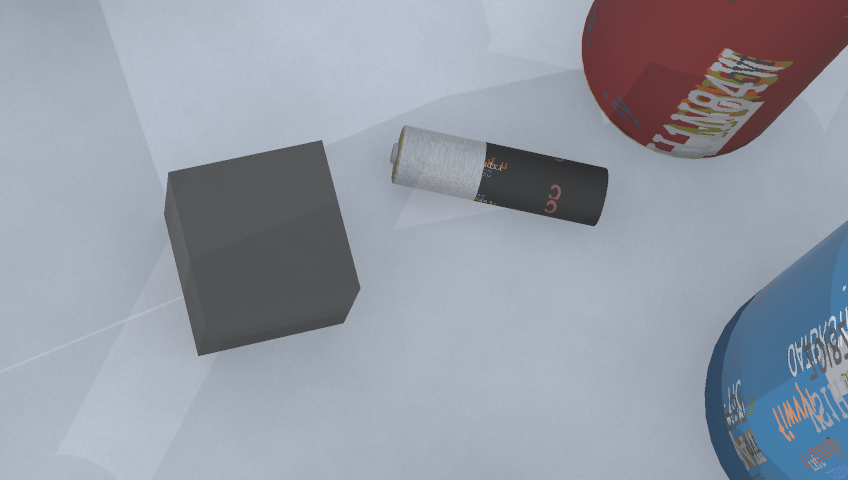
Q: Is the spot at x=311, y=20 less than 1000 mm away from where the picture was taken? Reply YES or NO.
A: YES
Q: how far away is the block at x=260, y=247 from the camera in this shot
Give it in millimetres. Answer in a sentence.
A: The camera is 476 mm from the block at x=260, y=247.
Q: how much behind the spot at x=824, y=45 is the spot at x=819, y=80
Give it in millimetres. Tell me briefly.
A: Just about 89 mm.
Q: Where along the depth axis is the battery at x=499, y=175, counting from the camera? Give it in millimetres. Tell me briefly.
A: Roughly 510 mm from the viewpoint.
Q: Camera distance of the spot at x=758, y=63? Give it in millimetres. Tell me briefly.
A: 462 mm.
